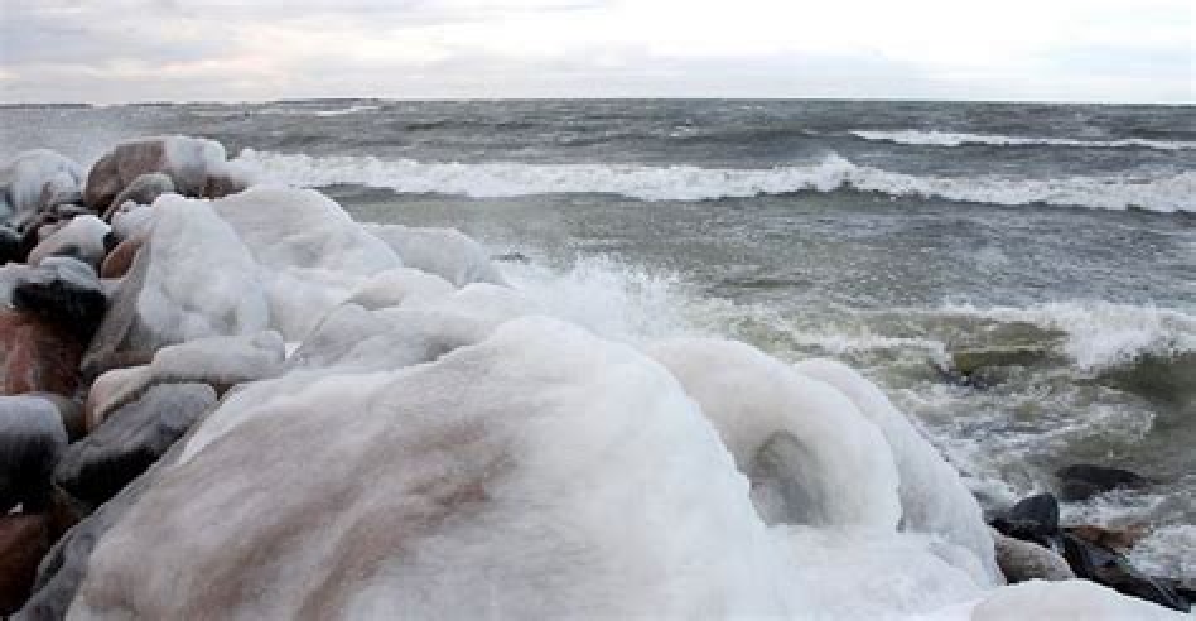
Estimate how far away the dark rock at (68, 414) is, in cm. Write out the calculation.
Edges: (31, 392), (80, 438)
Actual size ≈ 23.3 cm
Apparent size = sqrt((80 - 31)^2 + (438 - 392)^2) = 67 px
Focal length ≈ 1110 px
Distance from the camera = focal length * actual size / apparent size = 1110 * 23.3 / 67 = 386.0 cm
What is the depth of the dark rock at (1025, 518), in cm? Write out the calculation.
Edges: (989, 522), (1059, 522)
Actual size ≈ 32.0 cm
Apparent size = 1059 - 989 = 70 px
Distance from the camera = focal length * actual size / apparent size = 1110 * 32.0 / 70 = 507.4 cm
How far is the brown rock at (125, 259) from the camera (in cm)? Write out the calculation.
Edges: (136, 236), (109, 278)
Actual size ≈ 23.5 cm
Apparent size = sqrt((136 - 109)^2 + (278 - 236)^2) = 50 px
Distance from the camera = focal length * actual size / apparent size = 1110 * 23.5 / 50 = 521.7 cm
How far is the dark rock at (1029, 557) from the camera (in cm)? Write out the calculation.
Edges: (995, 553), (1076, 576)
Actual size ≈ 31.1 cm
Apparent size = sqrt((1076 - 995)^2 + (576 - 553)^2) = 84 px
Distance from the camera = focal length * actual size / apparent size = 1110 * 31.1 / 84 = 411.0 cm
